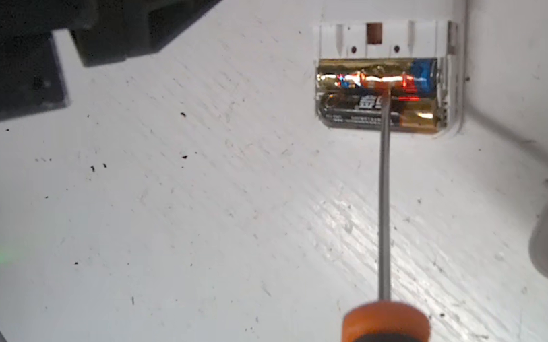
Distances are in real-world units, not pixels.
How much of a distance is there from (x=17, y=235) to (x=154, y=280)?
121mm

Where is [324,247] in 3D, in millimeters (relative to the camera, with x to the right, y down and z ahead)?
(21, 27, 179)

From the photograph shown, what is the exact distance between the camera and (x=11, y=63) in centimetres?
9.5

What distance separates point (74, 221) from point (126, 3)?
0.642 feet

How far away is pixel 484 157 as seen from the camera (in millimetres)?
135

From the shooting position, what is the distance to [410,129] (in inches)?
5.49

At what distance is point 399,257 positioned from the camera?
0.522 feet

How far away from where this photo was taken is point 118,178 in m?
0.255

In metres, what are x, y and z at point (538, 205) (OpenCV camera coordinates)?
(0.081, 0.010, 0.126)

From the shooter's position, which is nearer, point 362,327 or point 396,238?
point 362,327

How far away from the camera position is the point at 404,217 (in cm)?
15.6

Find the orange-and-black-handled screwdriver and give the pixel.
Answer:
(383, 214)

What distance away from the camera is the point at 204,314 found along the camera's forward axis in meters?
0.226

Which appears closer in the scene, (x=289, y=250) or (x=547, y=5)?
(x=547, y=5)

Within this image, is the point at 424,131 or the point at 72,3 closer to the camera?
the point at 72,3

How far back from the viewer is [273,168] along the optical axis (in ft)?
0.624

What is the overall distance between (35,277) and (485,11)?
0.955ft

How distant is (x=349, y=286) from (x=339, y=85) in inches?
2.81
